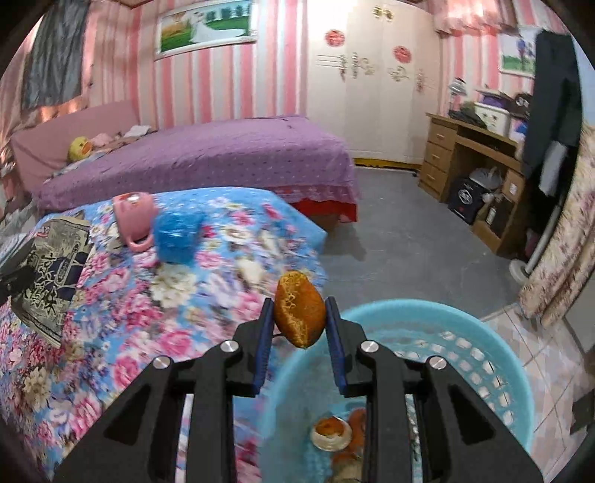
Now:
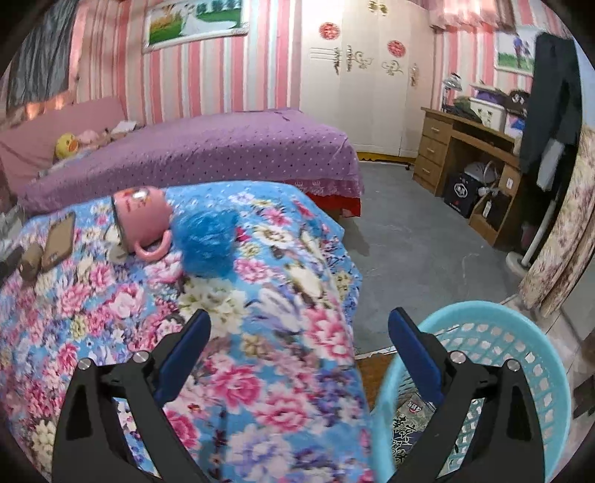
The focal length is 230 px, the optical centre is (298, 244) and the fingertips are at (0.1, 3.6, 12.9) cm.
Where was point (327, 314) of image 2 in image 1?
[259, 298]
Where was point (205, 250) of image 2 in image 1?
[170, 241]
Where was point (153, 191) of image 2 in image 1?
[145, 195]
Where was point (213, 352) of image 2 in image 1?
[166, 318]
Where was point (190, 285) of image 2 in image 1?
[161, 269]
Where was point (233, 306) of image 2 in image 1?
[186, 285]
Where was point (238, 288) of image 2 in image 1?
[194, 272]
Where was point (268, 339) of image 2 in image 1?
[203, 310]
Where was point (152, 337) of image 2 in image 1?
[128, 305]
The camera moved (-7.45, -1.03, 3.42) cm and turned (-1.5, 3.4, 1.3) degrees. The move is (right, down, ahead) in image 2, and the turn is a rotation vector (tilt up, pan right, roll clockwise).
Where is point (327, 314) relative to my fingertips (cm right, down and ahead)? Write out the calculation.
Match in image 1: (259, 298)
Lens distortion: small
Without the rotation = (259, 298) rotated by (1.5, -3.4, -1.3) degrees = (246, 293)
Shift in x = 246 - 327 = -81 px
Pixels from centre = 246 - 298 = -52 px
Depth = (focal length · move right - pixels from centre · move ahead) / shift = (230 · (-7.45) - (-52) · 3.42) / (-81) = (-1713.5 - (-177.84)) / (-81) = -1535.66 / (-81) = 19.0 cm
Right of the camera ≈ 2.5 cm
Down from the camera ≈ 6.0 cm
From the fingertips = (right, down, depth) - fingertips = (2.5, 6.0, 19.0) - (0.1, 3.6, 12.9) = (2.4, 2.4, 6.1) cm
Between the fingers? no
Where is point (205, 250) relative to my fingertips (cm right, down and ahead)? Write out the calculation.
Match in image 1: (170, 241)
Lens distortion: too large to triangulate
Depth by eye ≈ 18.1 cm
Right of the camera ≈ -7.7 cm
Down from the camera ≈ 0.6 cm
From the fingertips = (right, down, depth) - fingertips = (-7.7, 0.6, 18.1) - (0.1, 3.6, 12.9) = (-7.8, -3.0, 5.2) cm
Between the fingers? no
